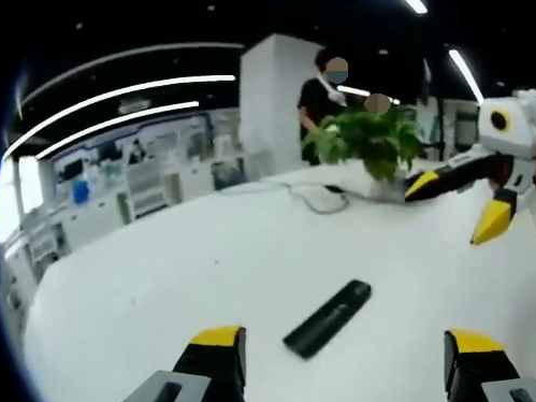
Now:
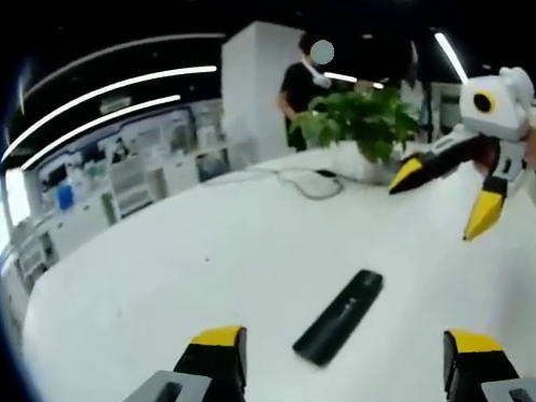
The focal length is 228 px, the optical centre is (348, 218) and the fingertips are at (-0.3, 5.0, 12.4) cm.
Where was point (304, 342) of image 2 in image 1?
[294, 337]
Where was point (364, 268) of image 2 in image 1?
[356, 278]
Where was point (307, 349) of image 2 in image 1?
[296, 344]
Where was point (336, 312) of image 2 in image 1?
[325, 314]
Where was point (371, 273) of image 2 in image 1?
[362, 283]
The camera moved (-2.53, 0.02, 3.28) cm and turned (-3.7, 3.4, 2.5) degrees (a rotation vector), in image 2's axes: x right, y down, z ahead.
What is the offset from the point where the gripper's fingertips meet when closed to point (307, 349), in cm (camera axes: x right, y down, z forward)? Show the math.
Same point in image 1: (296, 344)
Lens distortion: too large to triangulate
Depth by eye ≈ 19.6 cm
Right of the camera ≈ -4.0 cm
Down from the camera ≈ 13.0 cm
Offset = (right, down, depth) − fingertips = (-4.0, 13.0, 19.6) − (-0.3, 5.0, 12.4) = (-3.7, 8.0, 7.2) cm
Between the fingers? no
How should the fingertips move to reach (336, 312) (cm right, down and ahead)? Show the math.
Same point in image 1: (325, 314)
Lens distortion: small
Corrected for the turn = (325, 314) rotated by (3.7, -3.4, -2.5) degrees = (316, 299)
Disparity in x = 316 − 336 = -20 px
Pixels from centre = 316 − 348 = -32 px
Depth = (focal length × move right − pixels from centre × move ahead) / disparity = (228 × (-2.53) − (-32) × 3.28) / (-20) = (-576.84 − (-104.96)) / (-20) = -471.88 / (-20) = 23.6 cm
Right of the camera ≈ -1.3 cm
Down from the camera ≈ 10.4 cm
Offset = (right, down, depth) − fingertips = (-1.3, 10.4, 23.6) − (-0.3, 5.0, 12.4) = (-1.0, 5.4, 11.2) cm
Between the fingers? no
